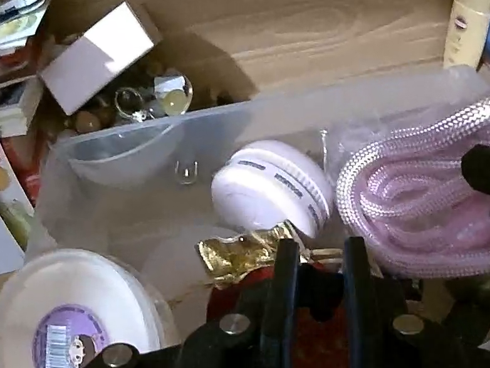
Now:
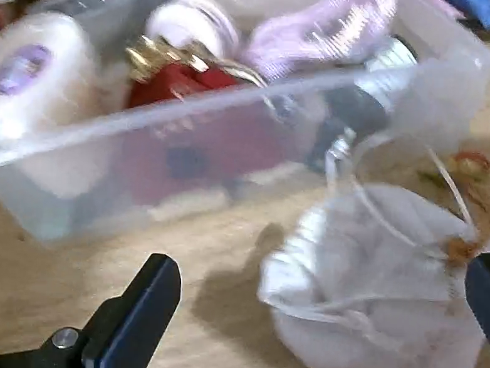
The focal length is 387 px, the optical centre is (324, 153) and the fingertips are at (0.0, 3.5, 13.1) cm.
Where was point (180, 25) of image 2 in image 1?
[256, 198]
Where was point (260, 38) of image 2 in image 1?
[358, 199]
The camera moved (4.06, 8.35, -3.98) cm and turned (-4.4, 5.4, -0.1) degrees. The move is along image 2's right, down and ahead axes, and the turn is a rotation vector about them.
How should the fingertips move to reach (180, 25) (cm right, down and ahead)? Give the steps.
Same point in image 1: (256, 198)
Lens distortion: too large to triangulate
Depth by eye ≈ 21.4 cm
Right of the camera ≈ -8.7 cm
Down from the camera ≈ -7.7 cm
Offset = (right, down, depth) − fingertips = (-8.7, -7.7, 21.4) − (0.0, 3.5, 13.1) = (-8.7, -11.2, 8.3) cm
Between the fingers? no
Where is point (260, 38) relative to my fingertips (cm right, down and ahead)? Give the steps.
Same point in image 1: (358, 199)
Lens distortion: small
Without the rotation = (358, 199) rotated by (4.4, -5.4, 0.1) degrees = (321, 169)
Parallax in y = 169 − 38 = 131 px
Pixels from centre = 169 − 153 = 16 px
Depth = (focal length × move down − pixels from centre × move ahead) / parallax = (387 × 8.35 − 16 × (-3.98)) / 131 = (3231.45 − (-63.68)) / 131 = 3295.13 / 131 = 25.2 cm
Right of the camera ≈ -4.3 cm
Down from the camera ≈ -7.7 cm
Offset = (right, down, depth) − fingertips = (-4.3, -7.7, 25.2) − (0.0, 3.5, 13.1) = (-4.3, -11.2, 12.1) cm
Between the fingers? no
